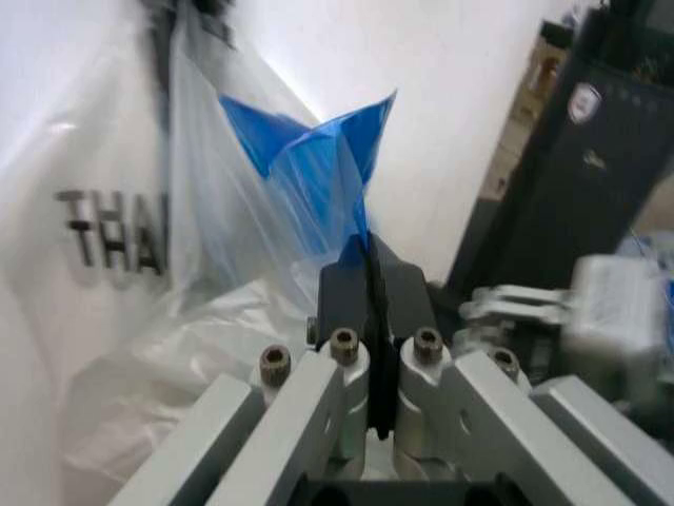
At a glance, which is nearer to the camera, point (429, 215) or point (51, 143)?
point (51, 143)

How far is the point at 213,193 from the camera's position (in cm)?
29.9

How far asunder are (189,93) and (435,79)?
1.037 ft

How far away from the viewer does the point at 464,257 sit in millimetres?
792

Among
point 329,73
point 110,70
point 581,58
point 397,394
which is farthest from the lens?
point 581,58

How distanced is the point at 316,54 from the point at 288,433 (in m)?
0.322

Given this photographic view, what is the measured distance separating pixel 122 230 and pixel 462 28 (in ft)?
1.374

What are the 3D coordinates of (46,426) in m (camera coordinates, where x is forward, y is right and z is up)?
(0.351, -0.297, -0.132)

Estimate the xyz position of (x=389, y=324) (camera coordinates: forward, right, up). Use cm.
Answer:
(9.7, 1.5, -1.5)

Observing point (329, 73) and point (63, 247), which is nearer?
point (63, 247)

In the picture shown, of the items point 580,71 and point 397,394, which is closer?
point 397,394

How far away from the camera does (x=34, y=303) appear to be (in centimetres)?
28.0

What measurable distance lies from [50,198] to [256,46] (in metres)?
0.184

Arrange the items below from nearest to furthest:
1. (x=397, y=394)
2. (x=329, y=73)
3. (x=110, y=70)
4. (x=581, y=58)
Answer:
(x=397, y=394)
(x=110, y=70)
(x=329, y=73)
(x=581, y=58)

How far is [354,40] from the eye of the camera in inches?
13.88

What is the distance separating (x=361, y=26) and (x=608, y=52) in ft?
1.497

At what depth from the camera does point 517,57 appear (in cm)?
52.4

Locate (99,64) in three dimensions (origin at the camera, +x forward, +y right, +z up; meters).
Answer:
(0.242, -0.168, 0.102)

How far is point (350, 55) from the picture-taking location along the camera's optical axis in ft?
1.171

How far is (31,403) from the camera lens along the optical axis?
33.1cm

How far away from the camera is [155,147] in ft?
0.844

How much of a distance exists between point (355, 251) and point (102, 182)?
0.745ft

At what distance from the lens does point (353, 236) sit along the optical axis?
140mm
